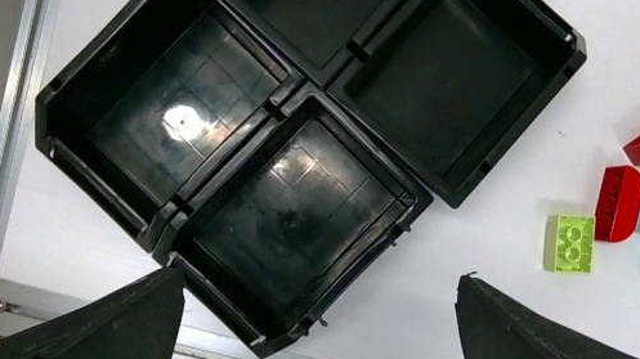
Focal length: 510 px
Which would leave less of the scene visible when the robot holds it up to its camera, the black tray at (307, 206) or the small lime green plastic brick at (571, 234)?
the black tray
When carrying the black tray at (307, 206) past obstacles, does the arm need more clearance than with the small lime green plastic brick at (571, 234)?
yes
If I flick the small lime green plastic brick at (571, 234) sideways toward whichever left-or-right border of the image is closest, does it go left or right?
right
